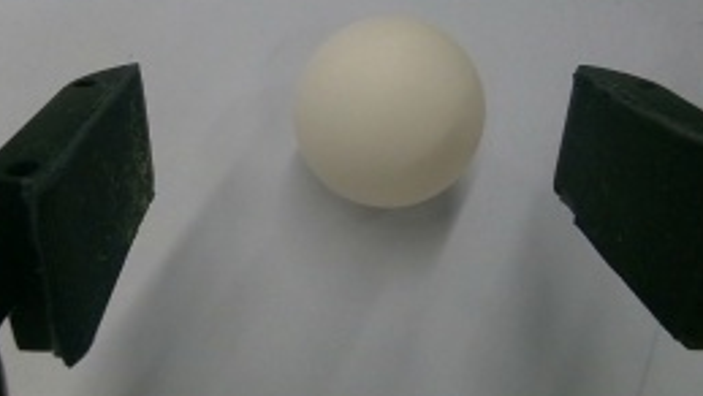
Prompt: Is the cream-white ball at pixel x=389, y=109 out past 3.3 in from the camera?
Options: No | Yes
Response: Yes

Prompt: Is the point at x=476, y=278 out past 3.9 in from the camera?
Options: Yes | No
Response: Yes

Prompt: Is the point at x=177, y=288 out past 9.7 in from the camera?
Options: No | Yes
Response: No

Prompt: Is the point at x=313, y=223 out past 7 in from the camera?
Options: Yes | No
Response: No

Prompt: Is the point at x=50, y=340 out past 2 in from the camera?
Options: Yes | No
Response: Yes

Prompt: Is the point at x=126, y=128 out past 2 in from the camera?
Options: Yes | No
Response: Yes

